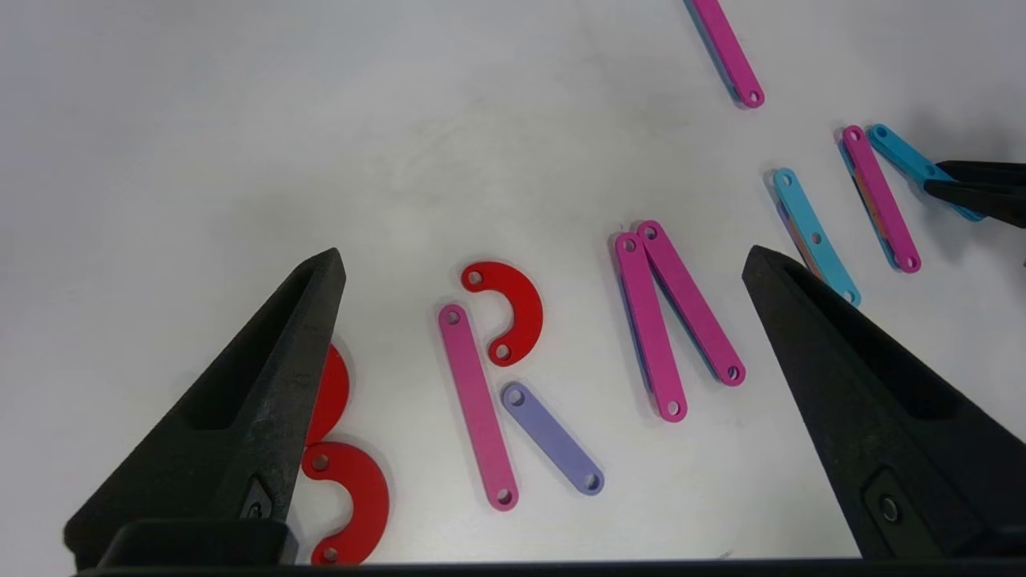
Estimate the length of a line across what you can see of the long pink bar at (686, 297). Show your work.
Physical span ≈ 13.0 cm
Endpoints: (642, 222), (737, 384)
Span in pixels = √((737 − 642)² + (384 − 222)²) = 188 px
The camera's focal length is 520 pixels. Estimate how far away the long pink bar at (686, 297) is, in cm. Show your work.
Distance from the camera = focal length × physical span ÷ span in pixels = 520 × 13.0 ÷ 188 = 36.0 cm
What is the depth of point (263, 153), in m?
0.322
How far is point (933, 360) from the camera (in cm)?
41.0
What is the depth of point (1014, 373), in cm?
42.5
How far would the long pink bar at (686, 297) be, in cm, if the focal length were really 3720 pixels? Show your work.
Distance from the camera = focal length × physical span ÷ span in pixels = 3720 × 13.0 ÷ 188 = 257.2 cm
